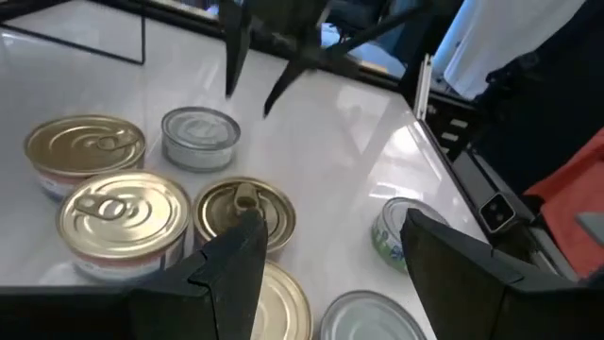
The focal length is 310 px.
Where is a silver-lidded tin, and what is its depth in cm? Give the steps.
Pixel: (202, 132)
Endpoints: (162, 139), (238, 139)
Apparent size = 238 - 162 = 76 px
True size ~ 7.9 cm
Depth = focal length * true size / apparent size = 310 * 7.9 / 76 = 32.2 cm
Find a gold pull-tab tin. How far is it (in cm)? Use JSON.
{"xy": [238, 194], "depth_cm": 27.1}
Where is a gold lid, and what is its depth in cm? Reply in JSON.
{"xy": [123, 218], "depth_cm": 21.7}
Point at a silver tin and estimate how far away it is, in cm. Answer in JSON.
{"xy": [363, 316], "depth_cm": 22.8}
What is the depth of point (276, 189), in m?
0.285
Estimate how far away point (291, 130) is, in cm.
46.6
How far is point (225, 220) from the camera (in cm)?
24.6
